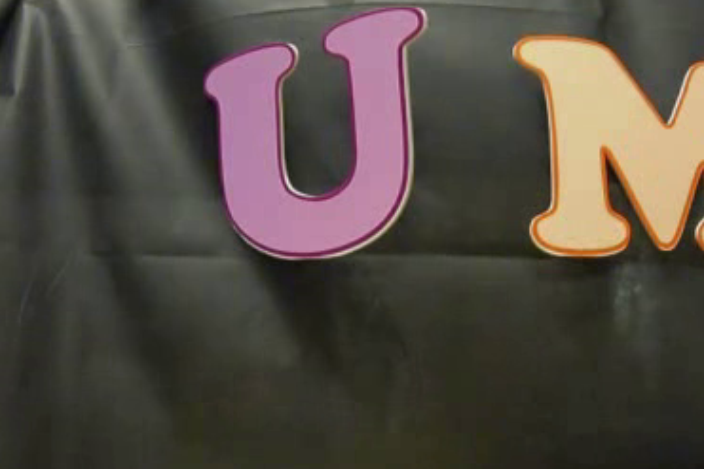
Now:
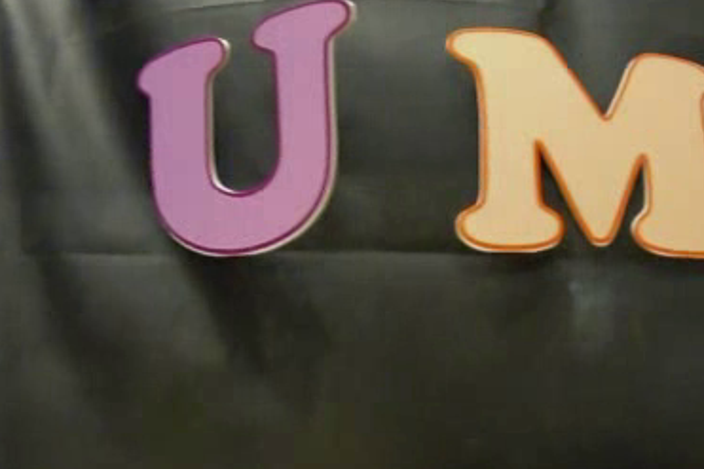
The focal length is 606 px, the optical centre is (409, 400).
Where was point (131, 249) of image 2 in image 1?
[202, 252]
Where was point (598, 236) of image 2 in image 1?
[664, 240]
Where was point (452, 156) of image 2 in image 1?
[521, 161]
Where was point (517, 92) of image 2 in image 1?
[583, 99]
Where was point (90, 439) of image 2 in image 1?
[163, 439]
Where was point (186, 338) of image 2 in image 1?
[259, 340]
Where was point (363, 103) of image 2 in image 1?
[434, 109]
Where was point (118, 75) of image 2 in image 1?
[183, 78]
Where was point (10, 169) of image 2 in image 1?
[77, 172]
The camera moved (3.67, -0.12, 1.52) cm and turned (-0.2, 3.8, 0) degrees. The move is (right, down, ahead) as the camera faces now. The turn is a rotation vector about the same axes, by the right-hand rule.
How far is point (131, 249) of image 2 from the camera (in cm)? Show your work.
Match in image 1: (202, 252)
Lens distortion: too large to triangulate
Depth by eye ≈ 61.8 cm
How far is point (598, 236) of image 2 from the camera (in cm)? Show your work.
Match in image 1: (664, 240)
Lens distortion: too large to triangulate
Depth by eye ≈ 62.9 cm
